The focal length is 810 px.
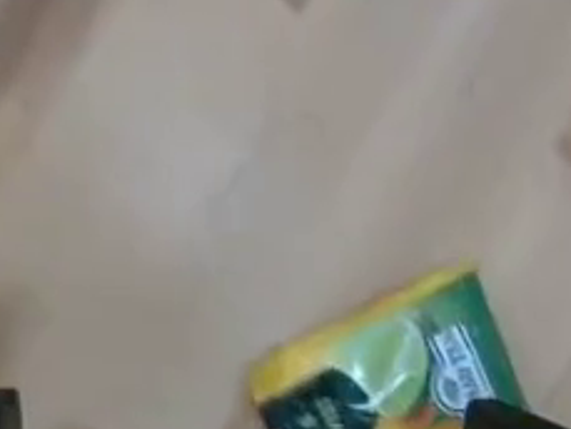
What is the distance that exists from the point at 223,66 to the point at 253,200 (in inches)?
1.48

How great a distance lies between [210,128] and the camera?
22.3 cm

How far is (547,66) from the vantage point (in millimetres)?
256

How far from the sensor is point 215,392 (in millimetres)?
225

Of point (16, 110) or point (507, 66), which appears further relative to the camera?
point (507, 66)

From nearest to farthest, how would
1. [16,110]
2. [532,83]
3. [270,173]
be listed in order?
[16,110], [270,173], [532,83]

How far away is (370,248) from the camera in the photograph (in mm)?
239

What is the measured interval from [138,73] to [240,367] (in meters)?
0.086

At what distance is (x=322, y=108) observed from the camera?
23.3 cm

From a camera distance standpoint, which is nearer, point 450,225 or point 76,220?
point 76,220

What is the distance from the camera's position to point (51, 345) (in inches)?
8.27

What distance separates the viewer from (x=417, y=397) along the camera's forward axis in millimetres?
240

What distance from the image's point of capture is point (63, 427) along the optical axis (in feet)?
0.693

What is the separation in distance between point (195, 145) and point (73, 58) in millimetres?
40

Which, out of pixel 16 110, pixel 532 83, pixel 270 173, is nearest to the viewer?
pixel 16 110

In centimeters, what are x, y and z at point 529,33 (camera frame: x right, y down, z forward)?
(7.0, -5.2, 25.4)

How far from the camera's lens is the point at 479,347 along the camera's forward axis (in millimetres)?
245

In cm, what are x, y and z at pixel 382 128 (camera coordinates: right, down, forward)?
(2.7, -2.4, 24.0)

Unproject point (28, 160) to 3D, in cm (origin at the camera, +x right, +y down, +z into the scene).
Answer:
(-6.8, -1.4, 20.7)

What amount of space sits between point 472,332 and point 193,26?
4.70 inches

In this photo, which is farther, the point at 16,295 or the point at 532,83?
the point at 532,83

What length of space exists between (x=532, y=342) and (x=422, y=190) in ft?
0.197

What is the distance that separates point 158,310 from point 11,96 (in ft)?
0.227
